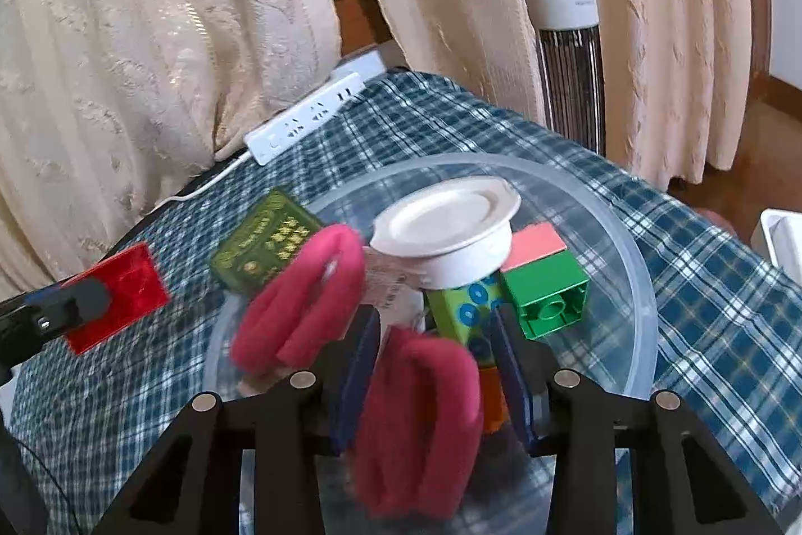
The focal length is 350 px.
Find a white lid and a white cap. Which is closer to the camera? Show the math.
White lid: pixel (440, 219), depth ≈ 14.7 cm
White cap: pixel (562, 1), depth ≈ 40.9 cm
Compare the depths: 14.7 < 40.9
Closer to the camera: white lid
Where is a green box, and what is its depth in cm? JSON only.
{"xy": [546, 290], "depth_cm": 13.1}
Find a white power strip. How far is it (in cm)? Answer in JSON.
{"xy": [315, 110], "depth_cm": 43.5}
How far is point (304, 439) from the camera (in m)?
0.059
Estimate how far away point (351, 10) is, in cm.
46.9
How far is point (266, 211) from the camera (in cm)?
18.3
